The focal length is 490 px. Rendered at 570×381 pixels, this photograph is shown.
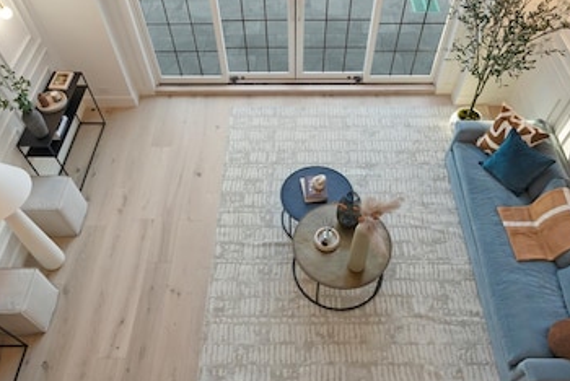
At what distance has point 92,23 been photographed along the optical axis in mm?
4354

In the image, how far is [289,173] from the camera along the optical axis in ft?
14.7

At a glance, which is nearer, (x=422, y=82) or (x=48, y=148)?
(x=48, y=148)

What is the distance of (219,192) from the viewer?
14.4 ft

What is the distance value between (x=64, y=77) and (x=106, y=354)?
2518 millimetres

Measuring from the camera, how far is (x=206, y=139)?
4801mm

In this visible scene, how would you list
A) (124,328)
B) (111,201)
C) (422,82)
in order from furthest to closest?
(422,82) → (111,201) → (124,328)

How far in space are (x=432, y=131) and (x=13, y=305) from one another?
3867mm

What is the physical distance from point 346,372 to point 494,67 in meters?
2.77

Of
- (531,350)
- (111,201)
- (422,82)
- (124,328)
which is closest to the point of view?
(531,350)

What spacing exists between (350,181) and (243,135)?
1170 mm

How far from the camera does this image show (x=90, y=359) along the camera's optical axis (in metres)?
3.47

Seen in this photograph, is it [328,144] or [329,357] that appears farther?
[328,144]

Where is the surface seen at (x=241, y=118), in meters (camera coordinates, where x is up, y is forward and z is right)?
(0.73, 4.97, -0.43)

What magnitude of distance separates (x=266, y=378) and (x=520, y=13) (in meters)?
3.31

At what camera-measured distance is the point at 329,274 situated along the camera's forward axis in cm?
333

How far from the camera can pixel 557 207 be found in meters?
3.54

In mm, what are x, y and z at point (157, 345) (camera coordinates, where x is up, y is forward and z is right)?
(-1126, 3524, -921)

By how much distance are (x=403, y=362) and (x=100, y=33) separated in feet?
12.3

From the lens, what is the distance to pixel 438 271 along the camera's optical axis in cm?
384

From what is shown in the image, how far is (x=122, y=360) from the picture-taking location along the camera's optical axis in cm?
346

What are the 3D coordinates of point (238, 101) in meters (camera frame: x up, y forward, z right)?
(0.92, 5.14, -0.48)

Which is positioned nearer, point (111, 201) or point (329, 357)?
point (329, 357)
